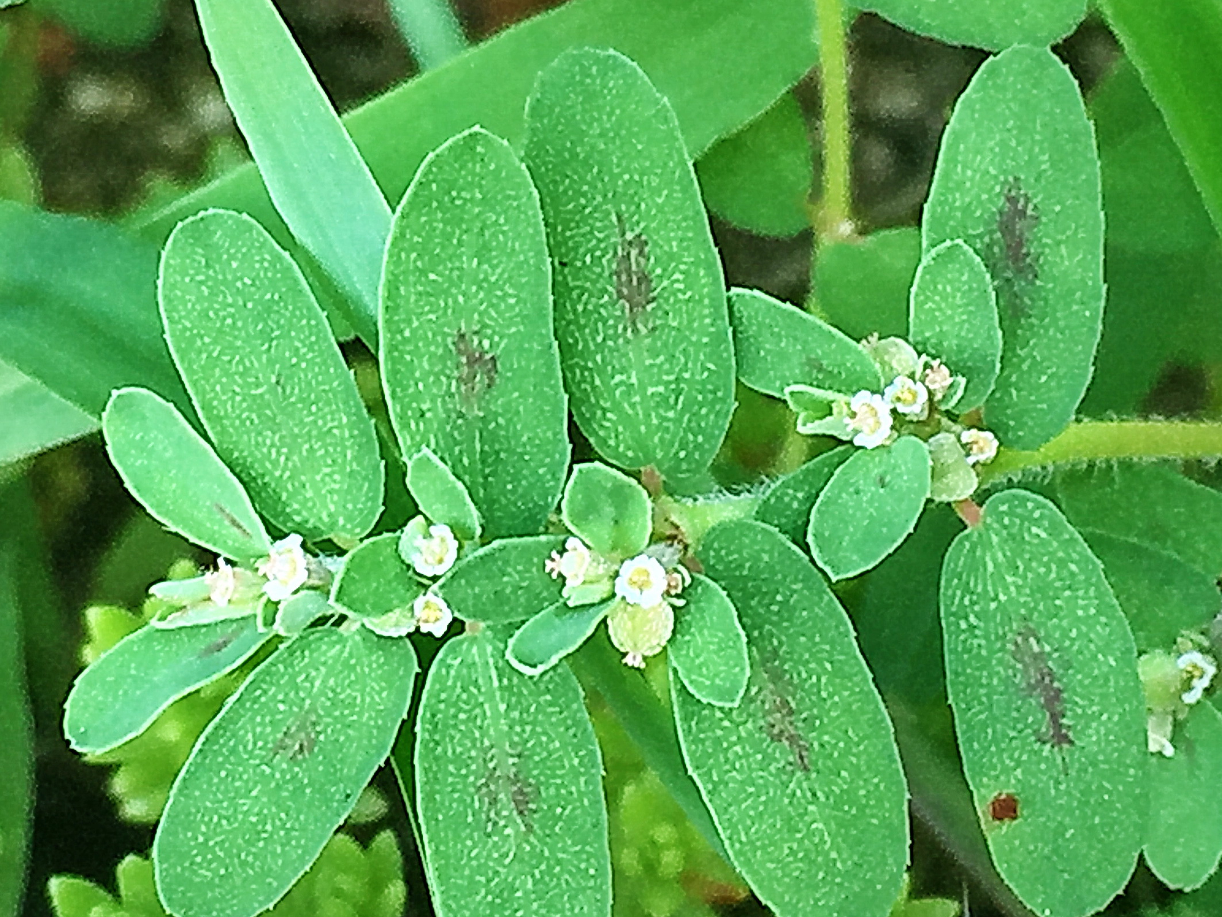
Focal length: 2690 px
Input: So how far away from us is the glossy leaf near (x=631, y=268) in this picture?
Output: approx. 71 mm
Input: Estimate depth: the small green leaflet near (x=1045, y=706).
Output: approx. 72 mm
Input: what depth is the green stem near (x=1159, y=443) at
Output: approx. 80 mm
